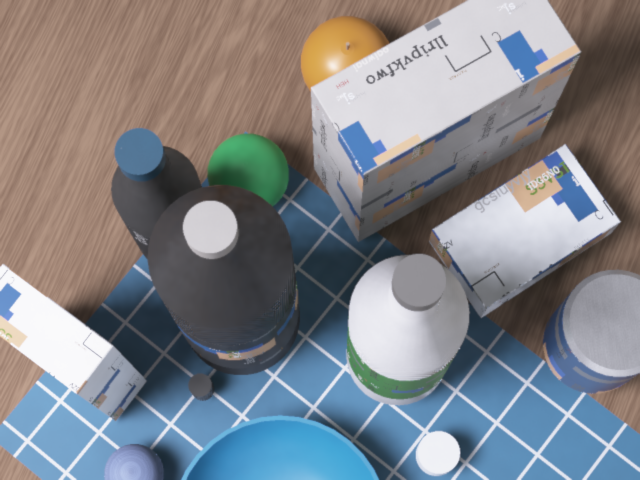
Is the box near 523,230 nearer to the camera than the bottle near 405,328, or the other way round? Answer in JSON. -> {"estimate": "bottle"}
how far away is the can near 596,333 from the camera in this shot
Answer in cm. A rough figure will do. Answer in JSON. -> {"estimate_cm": 105}
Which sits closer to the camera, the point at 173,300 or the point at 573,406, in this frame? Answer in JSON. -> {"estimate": "point at 173,300"}
